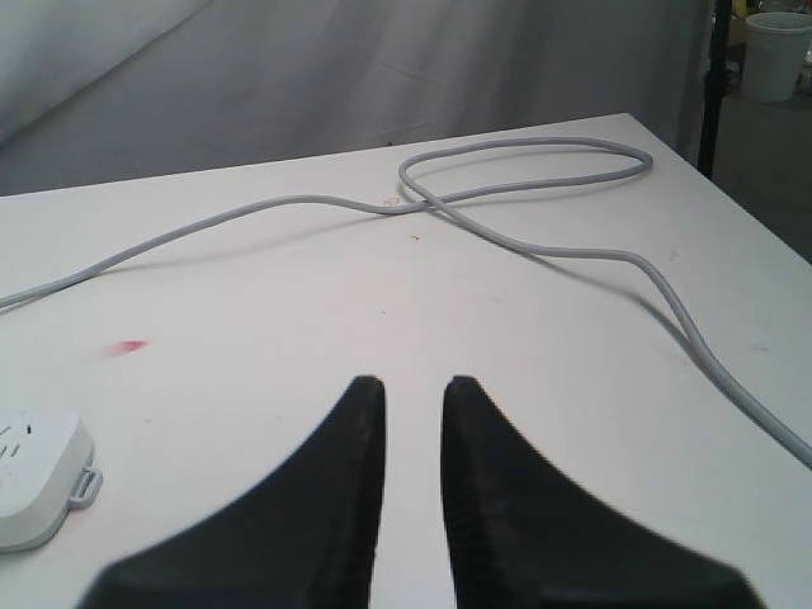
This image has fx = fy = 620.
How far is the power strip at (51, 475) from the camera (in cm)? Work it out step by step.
Actual size: about 6.1 cm
Edges: (51, 414), (51, 538)
Apparent size = 538 - 414 = 124 px
Depth = focal length * actual size / apparent size = 620 * 6.1 / 124 = 30.5 cm
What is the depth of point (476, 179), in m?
0.581
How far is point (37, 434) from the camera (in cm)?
32.0
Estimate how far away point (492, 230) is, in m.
0.505
